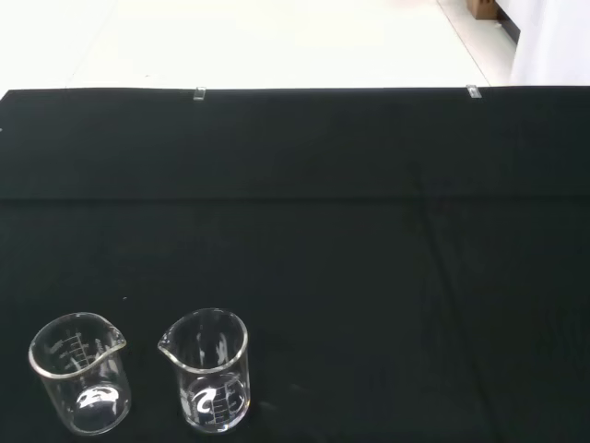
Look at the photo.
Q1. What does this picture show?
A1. Two clear glass beakers stand near the lower left of a black-covered surface, with a bright white floor beyond it.

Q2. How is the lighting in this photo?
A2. The floor in the background is very bright and washed out, while the black surface looks dark.

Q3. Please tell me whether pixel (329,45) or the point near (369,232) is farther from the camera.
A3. pixel (329,45)

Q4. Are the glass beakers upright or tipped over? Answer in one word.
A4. Upright

